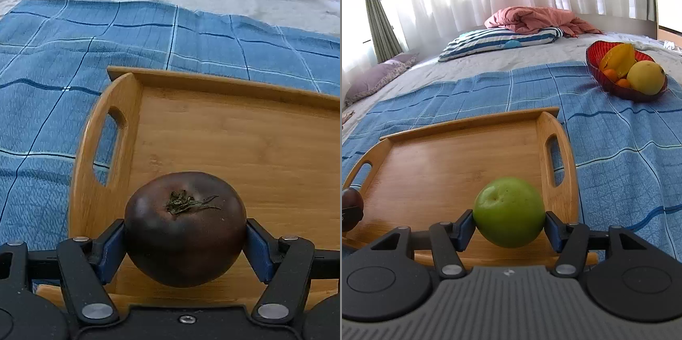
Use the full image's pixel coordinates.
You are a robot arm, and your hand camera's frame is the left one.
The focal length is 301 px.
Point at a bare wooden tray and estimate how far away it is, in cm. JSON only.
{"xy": [269, 148], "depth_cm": 27.9}
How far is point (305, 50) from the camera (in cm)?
50.4
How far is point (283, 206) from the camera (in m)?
0.231
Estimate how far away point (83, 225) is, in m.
0.167
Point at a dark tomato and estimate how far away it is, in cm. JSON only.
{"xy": [185, 228], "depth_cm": 12.3}
